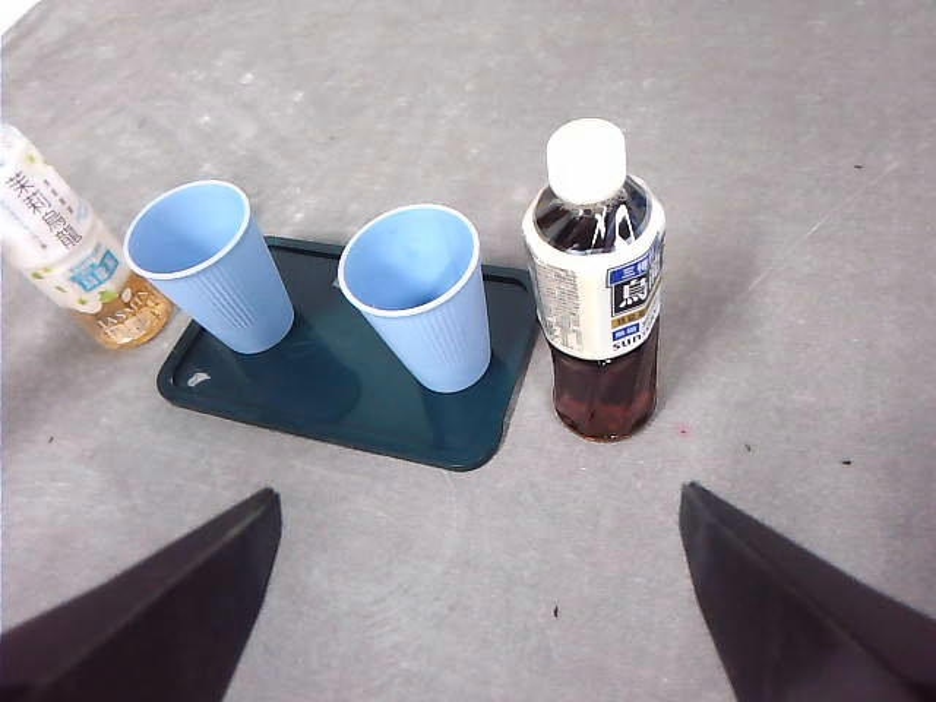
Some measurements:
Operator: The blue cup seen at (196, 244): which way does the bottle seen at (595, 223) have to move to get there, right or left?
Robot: left
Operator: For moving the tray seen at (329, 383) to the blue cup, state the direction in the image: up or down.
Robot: up
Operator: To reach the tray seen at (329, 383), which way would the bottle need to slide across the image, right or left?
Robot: left
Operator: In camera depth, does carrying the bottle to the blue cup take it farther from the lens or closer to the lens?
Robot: farther
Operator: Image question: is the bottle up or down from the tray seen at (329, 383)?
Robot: up
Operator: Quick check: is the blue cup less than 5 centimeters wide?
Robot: No.
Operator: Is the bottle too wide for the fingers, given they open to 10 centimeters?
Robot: No.
